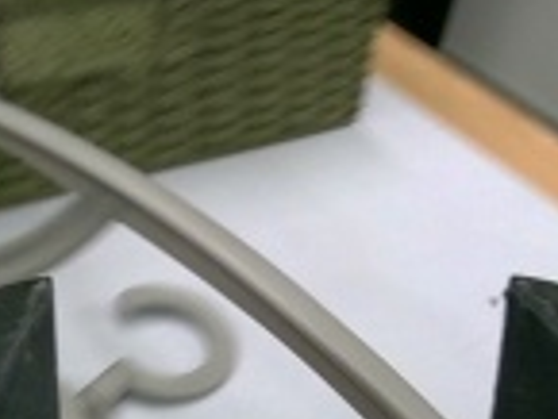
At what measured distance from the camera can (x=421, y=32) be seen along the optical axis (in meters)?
1.626

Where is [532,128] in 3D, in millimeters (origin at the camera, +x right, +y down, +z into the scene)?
(175, -55, 606)

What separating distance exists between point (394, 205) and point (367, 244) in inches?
1.64

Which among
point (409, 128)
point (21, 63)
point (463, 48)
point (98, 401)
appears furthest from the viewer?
point (463, 48)

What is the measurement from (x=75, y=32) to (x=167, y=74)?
0.059 m

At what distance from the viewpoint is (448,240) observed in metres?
0.461

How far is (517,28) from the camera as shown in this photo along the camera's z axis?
1701 mm

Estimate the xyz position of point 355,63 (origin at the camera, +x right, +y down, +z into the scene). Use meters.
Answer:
(0.045, -0.087, 0.521)

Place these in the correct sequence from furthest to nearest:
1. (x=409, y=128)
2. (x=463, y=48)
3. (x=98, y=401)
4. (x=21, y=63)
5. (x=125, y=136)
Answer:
1. (x=463, y=48)
2. (x=409, y=128)
3. (x=125, y=136)
4. (x=21, y=63)
5. (x=98, y=401)

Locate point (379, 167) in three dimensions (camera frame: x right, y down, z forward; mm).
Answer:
(59, -25, 513)

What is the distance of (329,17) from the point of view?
0.490 meters

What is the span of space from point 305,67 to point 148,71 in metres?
0.101

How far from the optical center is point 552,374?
89 mm

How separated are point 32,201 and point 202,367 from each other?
5.85 inches

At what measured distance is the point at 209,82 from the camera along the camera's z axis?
46.8 cm

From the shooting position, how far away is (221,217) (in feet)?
1.485

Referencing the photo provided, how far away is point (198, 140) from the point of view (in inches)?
19.02

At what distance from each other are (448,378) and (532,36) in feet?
4.675

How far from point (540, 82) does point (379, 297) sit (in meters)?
1.387

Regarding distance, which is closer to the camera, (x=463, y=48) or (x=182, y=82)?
(x=182, y=82)

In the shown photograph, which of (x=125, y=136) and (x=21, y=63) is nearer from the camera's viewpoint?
(x=21, y=63)

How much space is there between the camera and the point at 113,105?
0.440 m

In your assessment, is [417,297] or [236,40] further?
[236,40]
